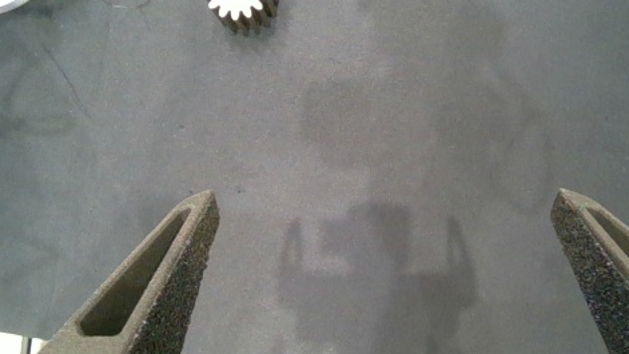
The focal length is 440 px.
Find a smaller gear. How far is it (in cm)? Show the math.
Location: (237, 14)
Opposite edges: (208, 7), (275, 7)
Size in pixels = 275 - 208 = 67 px
Actual size: about 4.1 cm
Depth = focal length * actual size / size in pixels = 440 * 4.1 / 67 = 26.9 cm
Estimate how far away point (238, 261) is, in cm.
29.7
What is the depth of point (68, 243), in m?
0.300
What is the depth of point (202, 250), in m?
0.114
